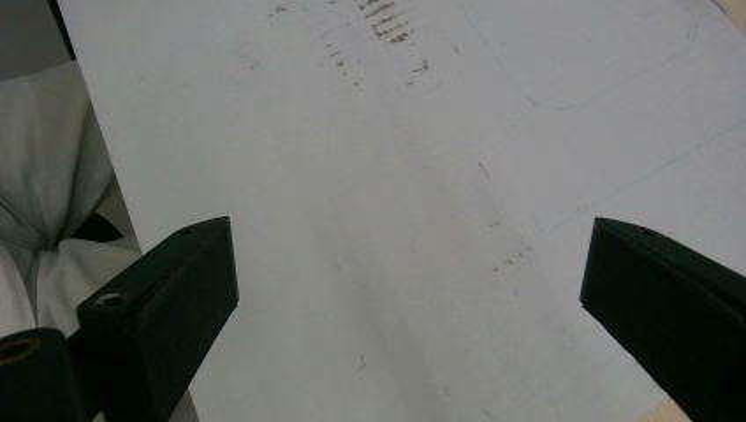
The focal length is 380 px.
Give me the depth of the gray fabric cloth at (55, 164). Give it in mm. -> 431 millimeters or so.
